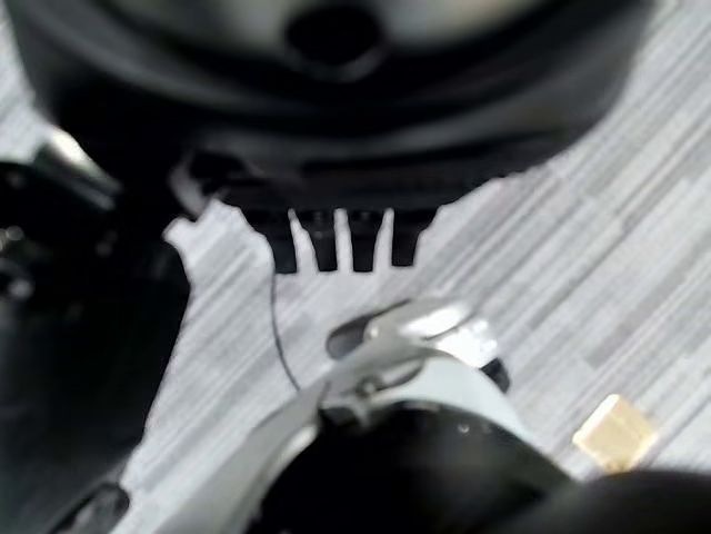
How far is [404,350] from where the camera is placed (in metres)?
0.193

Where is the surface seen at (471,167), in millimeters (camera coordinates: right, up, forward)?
(22, 21, 64)

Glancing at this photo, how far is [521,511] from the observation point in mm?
84

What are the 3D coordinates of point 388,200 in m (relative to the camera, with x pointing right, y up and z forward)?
(0.008, 0.019, 0.082)

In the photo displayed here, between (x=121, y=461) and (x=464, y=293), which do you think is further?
(x=464, y=293)

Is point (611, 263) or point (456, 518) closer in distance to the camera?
point (456, 518)

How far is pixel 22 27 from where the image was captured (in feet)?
0.144

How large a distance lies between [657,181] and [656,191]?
1.8cm

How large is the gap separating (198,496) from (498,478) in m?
0.103

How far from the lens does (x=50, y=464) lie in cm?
6.5

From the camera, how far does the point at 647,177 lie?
0.611m

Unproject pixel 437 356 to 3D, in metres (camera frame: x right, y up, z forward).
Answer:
(0.044, -0.041, 0.177)

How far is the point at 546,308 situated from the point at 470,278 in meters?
0.152

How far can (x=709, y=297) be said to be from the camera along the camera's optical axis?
629mm

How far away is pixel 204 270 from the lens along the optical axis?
0.574 m

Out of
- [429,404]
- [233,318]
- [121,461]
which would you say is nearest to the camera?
[121,461]

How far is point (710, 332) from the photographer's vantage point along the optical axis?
0.636 meters

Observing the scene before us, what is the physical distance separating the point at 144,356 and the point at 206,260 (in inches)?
21.07

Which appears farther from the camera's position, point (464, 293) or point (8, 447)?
point (464, 293)

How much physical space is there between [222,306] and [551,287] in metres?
0.596

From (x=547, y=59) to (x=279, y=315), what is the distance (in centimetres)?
55.4

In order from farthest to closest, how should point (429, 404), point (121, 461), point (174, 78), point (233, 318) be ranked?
point (233, 318)
point (429, 404)
point (121, 461)
point (174, 78)

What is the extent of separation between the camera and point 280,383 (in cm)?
57.5
